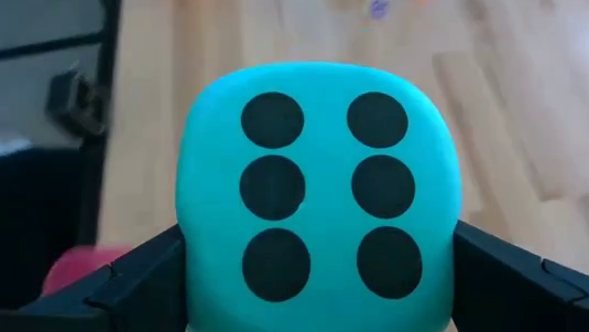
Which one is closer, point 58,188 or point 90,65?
point 58,188

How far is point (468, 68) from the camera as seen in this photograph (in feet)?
1.099

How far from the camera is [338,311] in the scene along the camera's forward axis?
0.277 feet

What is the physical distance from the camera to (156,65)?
378 mm

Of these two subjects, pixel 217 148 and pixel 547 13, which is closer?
pixel 217 148

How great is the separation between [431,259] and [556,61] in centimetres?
33.6

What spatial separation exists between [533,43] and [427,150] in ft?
1.071

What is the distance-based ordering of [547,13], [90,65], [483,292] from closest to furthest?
1. [483,292]
2. [547,13]
3. [90,65]

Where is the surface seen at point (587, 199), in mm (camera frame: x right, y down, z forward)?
(225, 26, 275)

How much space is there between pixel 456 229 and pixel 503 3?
1.194 ft

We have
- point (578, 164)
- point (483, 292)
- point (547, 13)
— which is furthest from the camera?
point (547, 13)

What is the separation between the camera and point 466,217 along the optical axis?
279mm

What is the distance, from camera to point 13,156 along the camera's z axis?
349 millimetres

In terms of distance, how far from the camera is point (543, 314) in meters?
0.063

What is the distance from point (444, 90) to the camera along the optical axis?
12.92 inches

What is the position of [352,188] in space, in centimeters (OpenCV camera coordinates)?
(1.5, 0.6, 9.2)

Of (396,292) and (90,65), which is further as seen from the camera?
(90,65)

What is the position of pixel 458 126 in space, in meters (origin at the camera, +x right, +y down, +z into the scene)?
(0.142, -0.034, 0.312)

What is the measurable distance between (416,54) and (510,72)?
0.276ft

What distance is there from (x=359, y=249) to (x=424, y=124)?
0.039m

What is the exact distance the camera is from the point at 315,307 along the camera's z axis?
84mm

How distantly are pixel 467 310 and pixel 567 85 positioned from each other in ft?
1.058

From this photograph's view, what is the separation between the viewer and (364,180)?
3.65 inches
